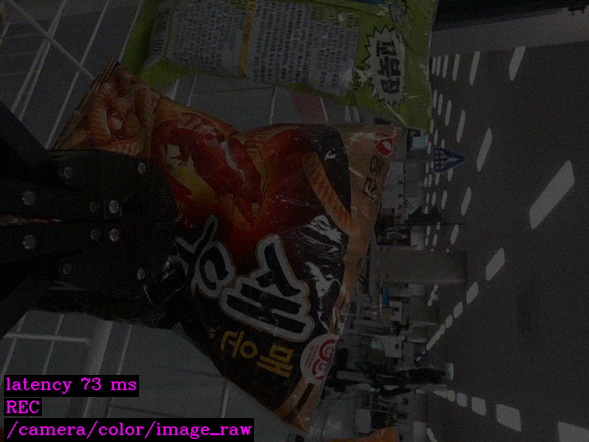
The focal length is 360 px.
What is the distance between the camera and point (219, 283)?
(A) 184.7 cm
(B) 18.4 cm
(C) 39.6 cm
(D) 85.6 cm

B

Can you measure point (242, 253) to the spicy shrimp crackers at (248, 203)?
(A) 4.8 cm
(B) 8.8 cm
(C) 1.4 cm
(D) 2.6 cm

D

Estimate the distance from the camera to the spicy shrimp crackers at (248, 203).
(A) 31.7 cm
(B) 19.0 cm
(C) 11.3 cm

B

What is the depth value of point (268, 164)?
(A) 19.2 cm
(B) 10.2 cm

A

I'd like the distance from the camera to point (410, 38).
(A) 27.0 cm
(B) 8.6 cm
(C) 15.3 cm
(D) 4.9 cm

A

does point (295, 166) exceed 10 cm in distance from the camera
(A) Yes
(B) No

A

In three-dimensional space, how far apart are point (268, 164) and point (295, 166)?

1.5 cm.

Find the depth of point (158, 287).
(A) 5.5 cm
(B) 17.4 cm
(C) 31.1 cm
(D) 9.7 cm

B

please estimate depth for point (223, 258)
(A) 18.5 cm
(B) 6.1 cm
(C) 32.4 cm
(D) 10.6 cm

A

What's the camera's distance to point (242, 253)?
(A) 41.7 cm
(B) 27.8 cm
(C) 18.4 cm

C

